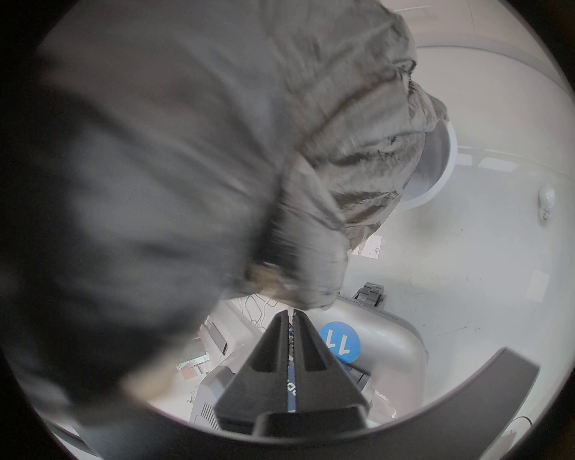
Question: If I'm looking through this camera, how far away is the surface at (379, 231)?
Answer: 461 millimeters

